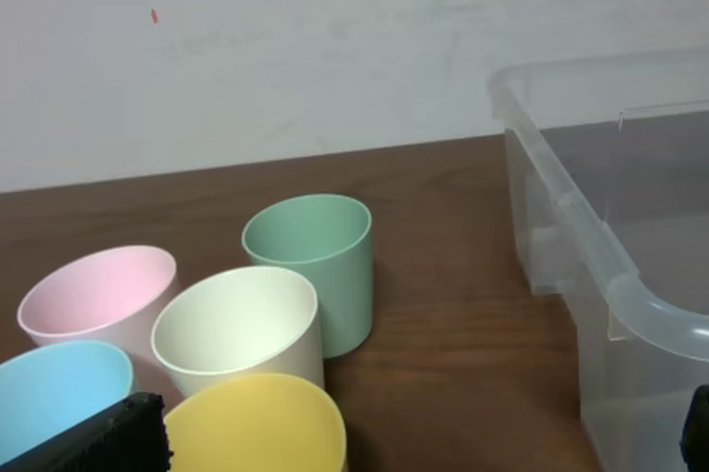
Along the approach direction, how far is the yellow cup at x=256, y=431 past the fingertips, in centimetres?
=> 9.5 cm
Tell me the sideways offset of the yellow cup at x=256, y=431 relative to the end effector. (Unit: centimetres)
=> 6.6 cm to the left
